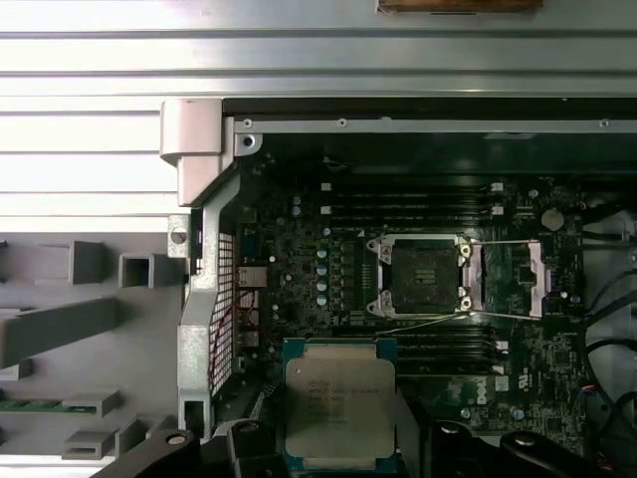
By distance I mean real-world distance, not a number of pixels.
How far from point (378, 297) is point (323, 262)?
0.057 meters

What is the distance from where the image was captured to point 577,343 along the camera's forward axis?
34.6cm

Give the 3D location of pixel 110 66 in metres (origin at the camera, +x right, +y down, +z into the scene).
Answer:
(-0.203, -0.174, 0.385)

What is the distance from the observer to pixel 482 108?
0.673ft

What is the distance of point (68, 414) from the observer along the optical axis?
0.342 meters

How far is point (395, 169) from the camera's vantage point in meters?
0.343

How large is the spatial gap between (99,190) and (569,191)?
44.0cm

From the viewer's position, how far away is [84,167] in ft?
1.251

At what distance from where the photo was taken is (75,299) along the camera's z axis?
369 millimetres

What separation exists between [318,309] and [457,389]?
0.142 meters

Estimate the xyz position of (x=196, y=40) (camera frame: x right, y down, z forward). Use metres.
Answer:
(-0.118, -0.199, 0.384)

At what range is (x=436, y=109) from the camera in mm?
205

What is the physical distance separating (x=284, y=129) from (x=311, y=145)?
4.7 cm

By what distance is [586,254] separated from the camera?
36.4cm

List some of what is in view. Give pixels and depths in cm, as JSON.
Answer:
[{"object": "cpu", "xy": [339, 402], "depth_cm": 15.2}]

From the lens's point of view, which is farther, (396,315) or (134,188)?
(134,188)

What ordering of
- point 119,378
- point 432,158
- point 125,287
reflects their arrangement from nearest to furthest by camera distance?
point 432,158 < point 125,287 < point 119,378

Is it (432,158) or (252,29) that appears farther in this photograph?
(252,29)
